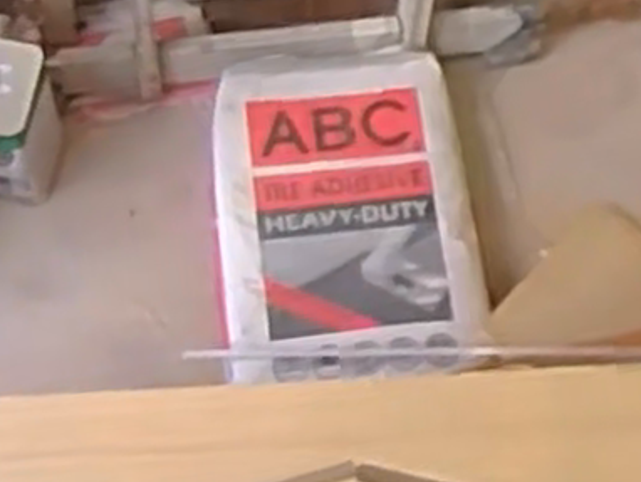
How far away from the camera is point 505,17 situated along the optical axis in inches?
61.00

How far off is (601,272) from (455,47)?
323mm

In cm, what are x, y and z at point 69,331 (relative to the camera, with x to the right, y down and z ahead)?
(-28.9, 10.4, 147.0)

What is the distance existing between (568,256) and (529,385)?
0.28 meters

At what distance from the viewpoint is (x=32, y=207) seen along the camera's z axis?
1.51 meters

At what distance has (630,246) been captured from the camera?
152.8 centimetres

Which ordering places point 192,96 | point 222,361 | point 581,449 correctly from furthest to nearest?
1. point 192,96
2. point 222,361
3. point 581,449

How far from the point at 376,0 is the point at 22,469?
73.4cm

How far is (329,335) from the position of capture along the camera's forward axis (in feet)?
4.57

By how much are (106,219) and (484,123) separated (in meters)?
0.47

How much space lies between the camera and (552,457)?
123.7 centimetres

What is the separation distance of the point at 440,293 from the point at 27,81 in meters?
0.50

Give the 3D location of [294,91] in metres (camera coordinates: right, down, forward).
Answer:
(-0.030, -0.173, 1.475)

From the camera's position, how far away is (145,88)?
1490 mm

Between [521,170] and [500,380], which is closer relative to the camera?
[500,380]

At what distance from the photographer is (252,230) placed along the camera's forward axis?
1430 millimetres

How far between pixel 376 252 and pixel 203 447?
1.141ft

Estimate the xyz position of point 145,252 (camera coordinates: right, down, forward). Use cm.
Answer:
(-20.7, 1.4, 150.6)

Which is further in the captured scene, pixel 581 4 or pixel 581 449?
pixel 581 4

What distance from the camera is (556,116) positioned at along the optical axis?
5.266ft

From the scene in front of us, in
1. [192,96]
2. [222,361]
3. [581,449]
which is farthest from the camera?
[192,96]

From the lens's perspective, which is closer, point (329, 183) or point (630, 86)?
point (329, 183)

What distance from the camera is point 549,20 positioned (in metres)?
1.64
